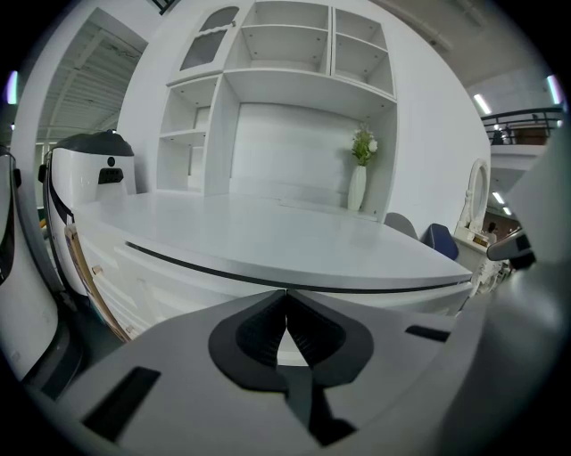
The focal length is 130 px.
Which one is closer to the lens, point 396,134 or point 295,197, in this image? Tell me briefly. Should be point 396,134.
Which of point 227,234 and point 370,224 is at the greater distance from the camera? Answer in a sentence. Point 370,224 is further.
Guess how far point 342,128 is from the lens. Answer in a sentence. Point 342,128 sits about 57.8 centimetres away.
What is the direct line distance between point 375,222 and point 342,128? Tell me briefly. Roughly 51.2 centimetres.
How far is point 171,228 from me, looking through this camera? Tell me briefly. About 15.8 centimetres from the camera.
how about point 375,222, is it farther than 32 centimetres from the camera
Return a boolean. True
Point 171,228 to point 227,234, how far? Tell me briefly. Close to 8.6 centimetres.
